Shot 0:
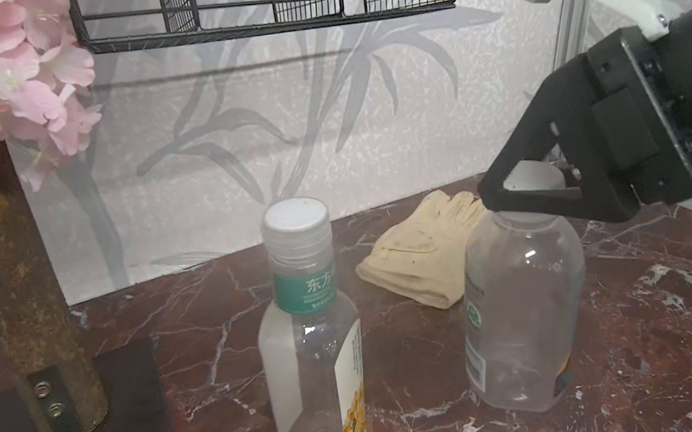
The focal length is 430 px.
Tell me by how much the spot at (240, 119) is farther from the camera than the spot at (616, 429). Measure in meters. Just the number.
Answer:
0.247
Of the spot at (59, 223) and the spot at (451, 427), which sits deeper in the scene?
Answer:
spot at (59, 223)
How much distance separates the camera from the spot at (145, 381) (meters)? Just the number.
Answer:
0.429
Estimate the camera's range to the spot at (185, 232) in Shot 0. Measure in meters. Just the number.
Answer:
0.615
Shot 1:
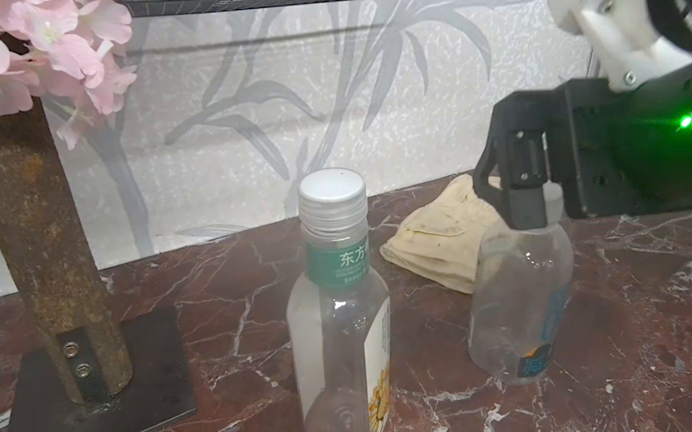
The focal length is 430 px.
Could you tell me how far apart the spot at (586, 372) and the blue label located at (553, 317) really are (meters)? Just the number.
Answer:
0.089
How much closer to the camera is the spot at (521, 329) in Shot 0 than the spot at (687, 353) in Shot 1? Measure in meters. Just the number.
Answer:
0.126
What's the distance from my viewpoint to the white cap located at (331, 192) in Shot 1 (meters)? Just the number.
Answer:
0.245
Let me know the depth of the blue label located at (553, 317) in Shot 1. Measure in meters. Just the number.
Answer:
0.338
